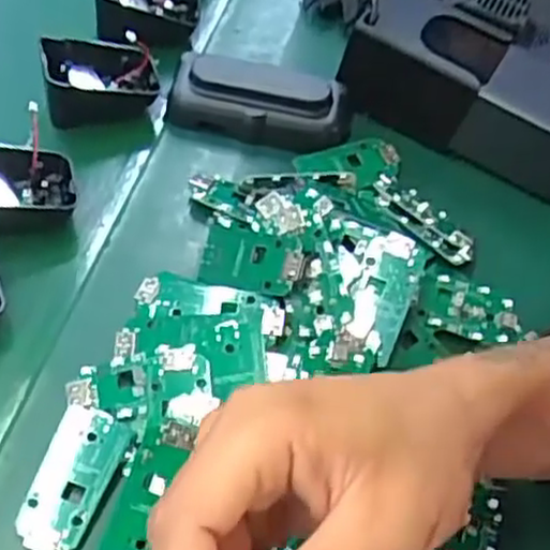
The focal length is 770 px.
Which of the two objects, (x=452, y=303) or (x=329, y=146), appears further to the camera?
(x=329, y=146)

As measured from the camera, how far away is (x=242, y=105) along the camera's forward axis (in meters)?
0.457

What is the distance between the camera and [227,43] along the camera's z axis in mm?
528

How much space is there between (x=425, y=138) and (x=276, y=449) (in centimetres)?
31.9

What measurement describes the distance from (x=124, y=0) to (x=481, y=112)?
0.236 metres

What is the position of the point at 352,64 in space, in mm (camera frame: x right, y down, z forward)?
(46, -126, 477)

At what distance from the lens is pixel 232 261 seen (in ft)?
1.274

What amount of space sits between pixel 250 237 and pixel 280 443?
0.609 feet

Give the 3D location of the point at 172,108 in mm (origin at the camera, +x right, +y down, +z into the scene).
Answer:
(-62, -99, 465)

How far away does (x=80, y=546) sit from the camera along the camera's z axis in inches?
12.22

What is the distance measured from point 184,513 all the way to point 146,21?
0.377m

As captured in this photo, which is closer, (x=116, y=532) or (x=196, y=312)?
(x=116, y=532)

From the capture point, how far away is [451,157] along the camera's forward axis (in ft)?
1.594

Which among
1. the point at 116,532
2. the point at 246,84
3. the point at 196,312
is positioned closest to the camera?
the point at 116,532

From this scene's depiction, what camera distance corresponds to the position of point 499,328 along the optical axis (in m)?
0.407

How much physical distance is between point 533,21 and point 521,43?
2.1cm

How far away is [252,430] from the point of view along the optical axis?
0.697ft

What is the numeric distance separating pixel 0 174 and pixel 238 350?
17.4 centimetres

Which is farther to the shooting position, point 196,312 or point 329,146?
point 329,146

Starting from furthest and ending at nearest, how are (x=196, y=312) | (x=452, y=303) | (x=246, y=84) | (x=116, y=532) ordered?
1. (x=246, y=84)
2. (x=452, y=303)
3. (x=196, y=312)
4. (x=116, y=532)

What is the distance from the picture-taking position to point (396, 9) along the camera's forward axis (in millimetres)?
467

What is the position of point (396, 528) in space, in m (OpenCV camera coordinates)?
(0.034, 0.071, 0.215)

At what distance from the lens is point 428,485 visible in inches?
8.80
